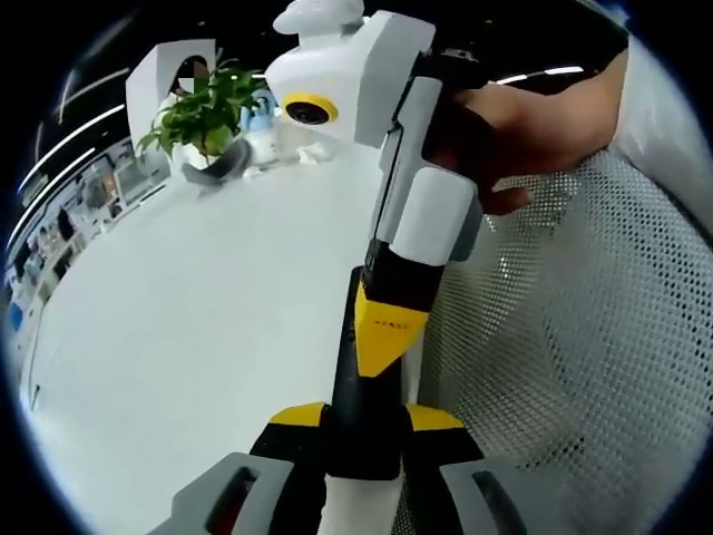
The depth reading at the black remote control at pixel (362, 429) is 9.2 centimetres.
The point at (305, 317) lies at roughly 17.1 centimetres from the camera.
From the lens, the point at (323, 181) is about 36.9 centimetres away.
